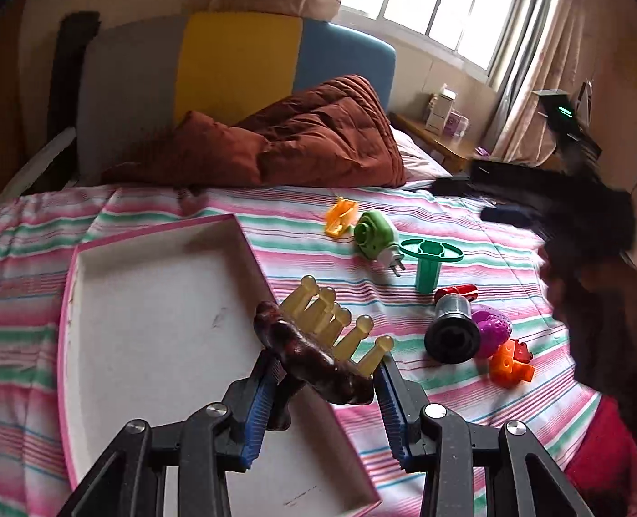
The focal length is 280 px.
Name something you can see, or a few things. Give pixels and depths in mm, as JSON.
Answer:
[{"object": "pink-rimmed white box", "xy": [144, 329], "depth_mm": 202}, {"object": "striped bedspread", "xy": [463, 219], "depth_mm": 511}]

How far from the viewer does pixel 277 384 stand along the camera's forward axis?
10.0 centimetres

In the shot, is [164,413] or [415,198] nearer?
[164,413]

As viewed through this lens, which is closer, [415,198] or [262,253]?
[262,253]

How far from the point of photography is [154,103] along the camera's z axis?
667 mm

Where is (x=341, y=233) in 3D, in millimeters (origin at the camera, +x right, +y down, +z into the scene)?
(30, -33, 368)

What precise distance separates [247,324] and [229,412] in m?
0.166

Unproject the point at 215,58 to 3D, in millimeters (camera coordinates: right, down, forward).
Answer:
(-315, -622, 655)

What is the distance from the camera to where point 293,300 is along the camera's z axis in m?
0.114

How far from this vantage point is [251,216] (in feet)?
1.153

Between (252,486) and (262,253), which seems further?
(262,253)

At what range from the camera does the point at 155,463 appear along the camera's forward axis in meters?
0.054

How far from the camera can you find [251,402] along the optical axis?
7.5cm

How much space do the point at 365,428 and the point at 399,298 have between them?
0.531ft

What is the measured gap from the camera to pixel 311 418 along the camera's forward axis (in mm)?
181

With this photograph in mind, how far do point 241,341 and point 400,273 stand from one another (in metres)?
0.217

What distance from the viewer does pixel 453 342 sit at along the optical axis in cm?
24.3

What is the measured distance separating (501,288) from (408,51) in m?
1.236
